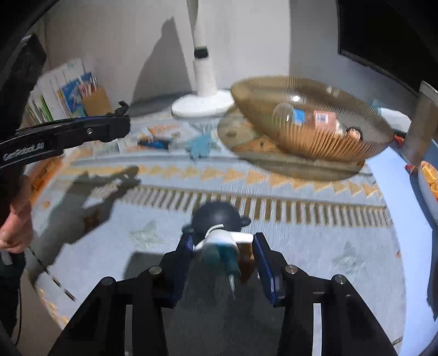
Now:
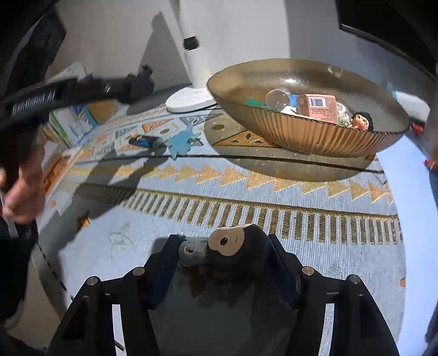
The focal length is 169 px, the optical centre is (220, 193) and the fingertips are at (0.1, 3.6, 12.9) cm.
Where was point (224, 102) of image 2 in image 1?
[246, 111]
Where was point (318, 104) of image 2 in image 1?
[323, 119]
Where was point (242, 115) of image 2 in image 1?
[264, 124]
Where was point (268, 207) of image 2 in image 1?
[292, 201]
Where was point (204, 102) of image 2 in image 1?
[212, 110]
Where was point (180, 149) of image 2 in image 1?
[202, 151]
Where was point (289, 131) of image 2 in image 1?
[301, 140]
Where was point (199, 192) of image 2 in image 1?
[229, 190]
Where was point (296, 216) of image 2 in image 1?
[313, 208]
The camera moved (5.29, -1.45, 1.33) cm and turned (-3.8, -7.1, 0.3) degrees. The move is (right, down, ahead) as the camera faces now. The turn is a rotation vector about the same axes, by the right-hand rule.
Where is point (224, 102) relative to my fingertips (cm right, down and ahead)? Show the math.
Match in image 1: (246, 111)
Lens distortion: too large to triangulate
Depth ≈ 13.3 cm
Right of the camera ≈ 0.3 cm
Down from the camera ≈ -8.0 cm
From the fingertips = (right, down, depth) - fingertips = (0.3, -8.0, 13.3) - (0.1, 3.6, 12.9) = (0.2, -11.6, 0.4) cm
Between the fingers? no
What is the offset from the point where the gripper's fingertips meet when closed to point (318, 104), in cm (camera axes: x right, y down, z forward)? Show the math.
Match in image 1: (323, 119)
Lens distortion: too large to triangulate
Depth ≈ 14.5 cm
Right of the camera ≈ 10.9 cm
Down from the camera ≈ -9.9 cm
From the fingertips = (right, down, depth) - fingertips = (10.9, -9.9, 14.5) - (0.1, 3.6, 12.9) = (10.8, -13.5, 1.6) cm
Between the fingers? no
